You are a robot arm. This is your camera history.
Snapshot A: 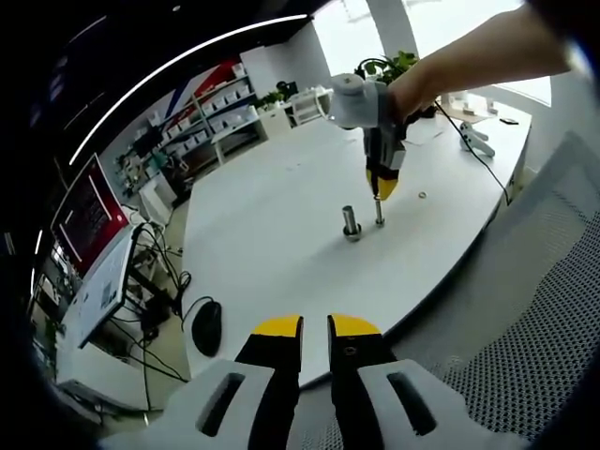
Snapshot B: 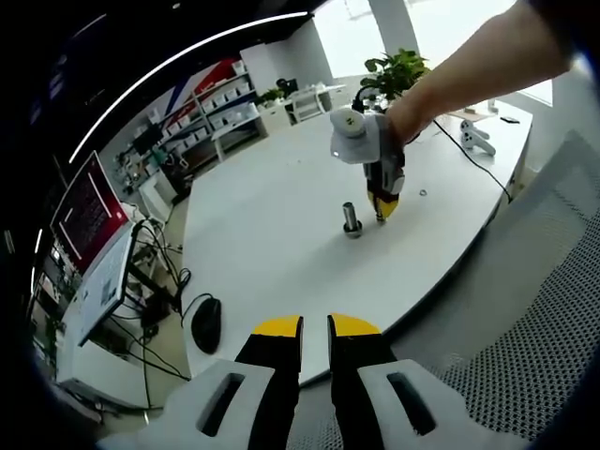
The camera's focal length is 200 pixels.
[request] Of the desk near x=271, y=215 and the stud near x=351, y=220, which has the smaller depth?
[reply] stud
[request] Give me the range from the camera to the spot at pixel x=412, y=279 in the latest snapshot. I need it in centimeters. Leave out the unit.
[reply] 27.1
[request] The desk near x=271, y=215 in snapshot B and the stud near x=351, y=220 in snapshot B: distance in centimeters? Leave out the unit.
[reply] 23.0
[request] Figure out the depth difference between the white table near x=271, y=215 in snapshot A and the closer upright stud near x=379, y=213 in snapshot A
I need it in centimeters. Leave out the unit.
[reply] 15.1
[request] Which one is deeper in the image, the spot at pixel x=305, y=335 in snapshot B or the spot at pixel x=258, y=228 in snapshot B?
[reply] spot at pixel x=258, y=228 in snapshot B
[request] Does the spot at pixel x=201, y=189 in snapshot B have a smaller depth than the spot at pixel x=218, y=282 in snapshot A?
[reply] No.
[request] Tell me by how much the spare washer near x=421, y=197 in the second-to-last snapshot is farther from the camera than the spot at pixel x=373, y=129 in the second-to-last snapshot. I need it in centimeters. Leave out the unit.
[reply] 12.1
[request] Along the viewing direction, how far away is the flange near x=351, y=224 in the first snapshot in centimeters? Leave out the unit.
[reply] 34.9
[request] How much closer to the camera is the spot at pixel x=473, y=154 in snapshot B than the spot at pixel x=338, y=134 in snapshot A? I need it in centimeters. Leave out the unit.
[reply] 39.6
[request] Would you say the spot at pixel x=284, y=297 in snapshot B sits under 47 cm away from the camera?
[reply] Yes.
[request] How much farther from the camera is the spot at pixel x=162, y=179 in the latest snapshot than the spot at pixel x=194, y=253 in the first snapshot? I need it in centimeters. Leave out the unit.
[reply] 245.4
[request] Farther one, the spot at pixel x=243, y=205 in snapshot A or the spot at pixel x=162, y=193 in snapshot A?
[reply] spot at pixel x=162, y=193 in snapshot A
